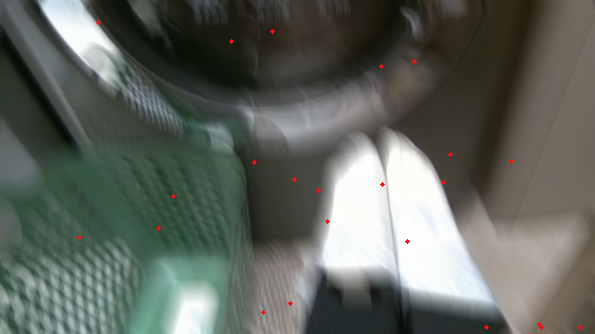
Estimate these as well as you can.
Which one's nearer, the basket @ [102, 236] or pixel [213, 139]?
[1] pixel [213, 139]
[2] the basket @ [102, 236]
[1]
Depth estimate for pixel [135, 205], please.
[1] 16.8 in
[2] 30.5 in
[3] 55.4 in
[2]
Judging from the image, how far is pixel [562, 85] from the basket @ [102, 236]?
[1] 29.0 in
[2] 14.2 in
[1]
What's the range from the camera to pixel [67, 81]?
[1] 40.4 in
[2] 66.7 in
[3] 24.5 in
[3]
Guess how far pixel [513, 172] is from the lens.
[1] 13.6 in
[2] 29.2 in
[2]
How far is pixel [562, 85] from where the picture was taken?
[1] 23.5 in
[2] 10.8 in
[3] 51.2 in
[1]
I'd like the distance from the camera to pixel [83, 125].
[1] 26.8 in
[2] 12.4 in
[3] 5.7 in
[1]
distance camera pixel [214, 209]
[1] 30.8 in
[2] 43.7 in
[1]
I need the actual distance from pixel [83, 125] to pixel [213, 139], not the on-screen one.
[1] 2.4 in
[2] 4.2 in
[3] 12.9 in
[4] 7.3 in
[4]
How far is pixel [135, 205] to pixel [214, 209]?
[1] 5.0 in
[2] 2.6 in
[1]
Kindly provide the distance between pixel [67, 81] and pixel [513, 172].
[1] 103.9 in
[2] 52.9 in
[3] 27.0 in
[3]
